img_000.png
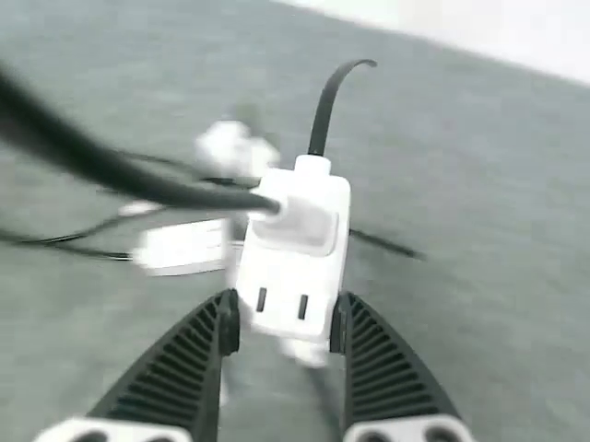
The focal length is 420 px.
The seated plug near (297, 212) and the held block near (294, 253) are 0.5 inches apart.
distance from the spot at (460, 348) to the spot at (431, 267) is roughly 2.3 inches
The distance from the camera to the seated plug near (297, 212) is 4.8 inches.
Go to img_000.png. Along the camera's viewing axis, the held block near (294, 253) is 4.9 inches out.
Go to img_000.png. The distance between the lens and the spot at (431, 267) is 12.3 inches.
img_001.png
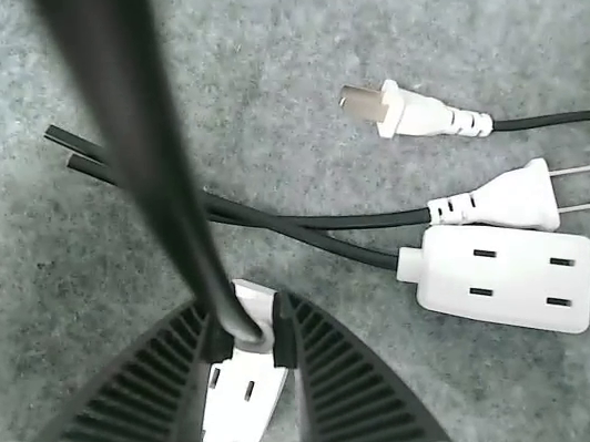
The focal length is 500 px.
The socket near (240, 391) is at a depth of 6.6 inches.
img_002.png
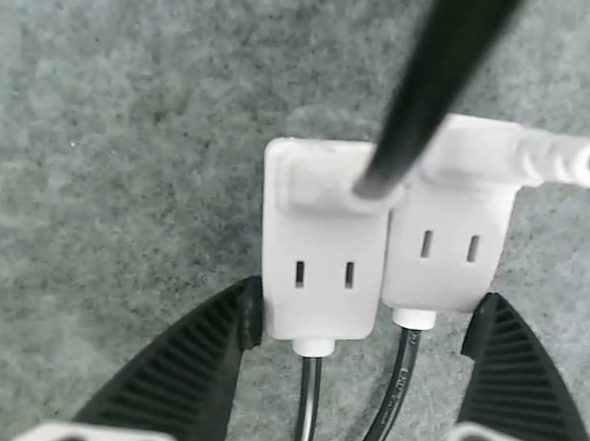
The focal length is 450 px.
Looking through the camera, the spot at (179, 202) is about 4.8 inches away.
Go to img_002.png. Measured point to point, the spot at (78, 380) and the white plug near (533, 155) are 5.0 inches apart.
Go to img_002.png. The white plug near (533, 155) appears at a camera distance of 3.1 inches.
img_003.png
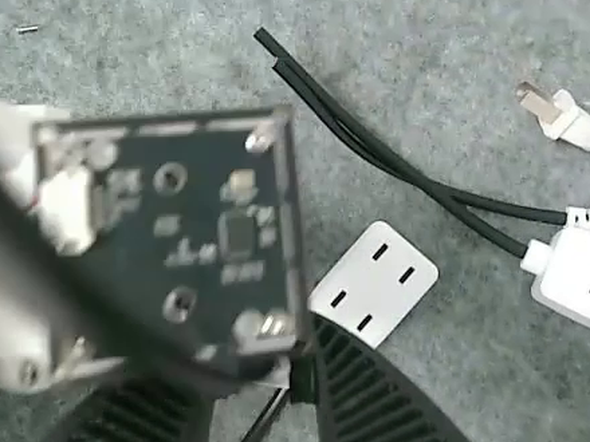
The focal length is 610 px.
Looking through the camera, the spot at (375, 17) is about 9.7 inches away.
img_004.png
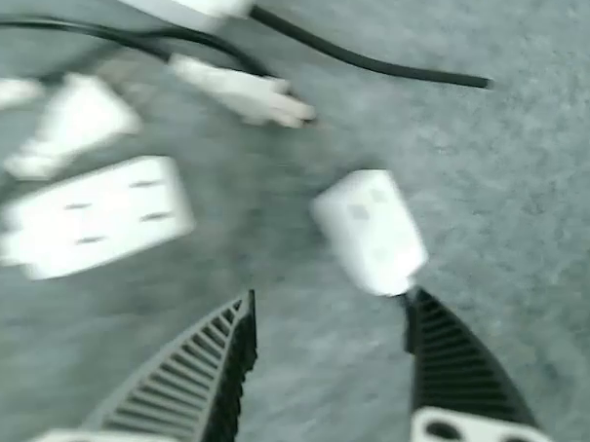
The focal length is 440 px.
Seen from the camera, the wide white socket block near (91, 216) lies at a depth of 5.6 inches.
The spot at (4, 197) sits 5.4 inches from the camera.
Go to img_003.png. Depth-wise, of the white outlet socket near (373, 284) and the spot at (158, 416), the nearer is the spot at (158, 416).
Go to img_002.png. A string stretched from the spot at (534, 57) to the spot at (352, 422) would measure 4.6 inches.
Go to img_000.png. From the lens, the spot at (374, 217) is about 12.7 inches away.
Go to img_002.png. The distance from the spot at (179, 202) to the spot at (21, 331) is 2.2 inches.
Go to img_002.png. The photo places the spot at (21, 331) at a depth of 4.9 inches.
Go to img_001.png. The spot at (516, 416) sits 6.8 inches from the camera.
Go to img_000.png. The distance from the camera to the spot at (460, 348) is 11.5 inches.
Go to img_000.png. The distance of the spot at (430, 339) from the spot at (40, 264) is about 10.3 inches.
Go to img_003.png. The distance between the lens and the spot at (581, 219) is 8.9 inches.
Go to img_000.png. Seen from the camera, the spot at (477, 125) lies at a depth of 15.0 inches.
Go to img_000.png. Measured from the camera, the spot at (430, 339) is 11.4 inches away.
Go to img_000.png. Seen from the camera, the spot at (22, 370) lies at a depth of 9.5 inches.
